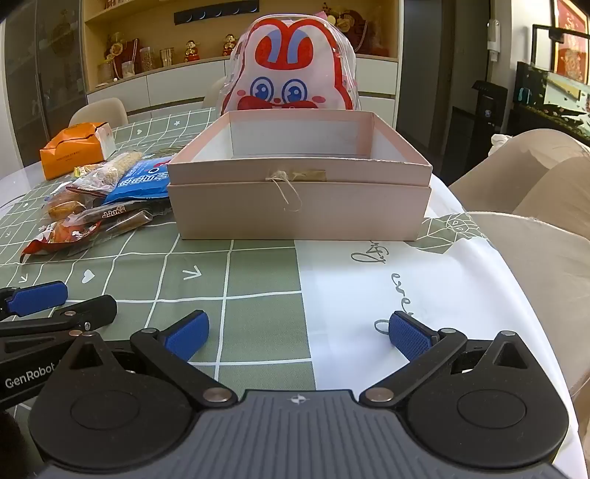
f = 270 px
Operator: Which is at a greater distance from the camera, the spot at pixel <107, 79> or the spot at pixel <141, 197>?
Robot: the spot at pixel <107, 79>
Operator: Pick the farther one: the spot at pixel <442, 66> or the spot at pixel <288, 115>.
Robot: the spot at pixel <442, 66>
Operator: How far away from the viewer does the spot at pixel <255, 88> sit? Round it.
Robot: approximately 34 centimeters
Operator: Tell me whether the spot at pixel <171, 247> is closer to the camera than the spot at pixel <457, 40>. (yes/no)
Robot: yes
